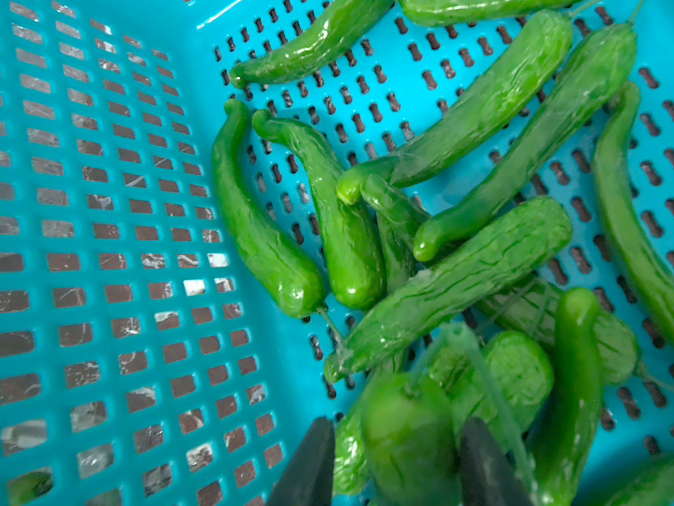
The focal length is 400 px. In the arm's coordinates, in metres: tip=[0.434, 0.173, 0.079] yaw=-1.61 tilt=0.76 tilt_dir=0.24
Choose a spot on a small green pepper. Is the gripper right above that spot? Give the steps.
Small green pepper: pixel (407, 452)
Going straight down, the gripper lands at: (396, 438)
Error right in the picture: about 0.005 m
Error up in the picture: about 0.000 m
Picture right, in the arm's axes = (cos(yaw), sin(yaw)) = (cos(-1.61), sin(-1.61)) = (-0.039, -0.999)
Picture up, in the arm's axes = (-sin(yaw), cos(yaw)) = (0.999, -0.039)
Move = error right * picture right + error up * picture up = 0.005 * (-0.039, -0.999) + 0.000 * (0.999, -0.039) = (0.000, -0.005) m
New position = tip + move = (0.434, 0.173) + (0.000, -0.005) = (0.434, 0.168) m
Length of the move = sqrt(0.000^2 + (-0.005)^2) = 0.005 m
Lined up (within 0.02 m)? 0.005 < 0.02, so yes
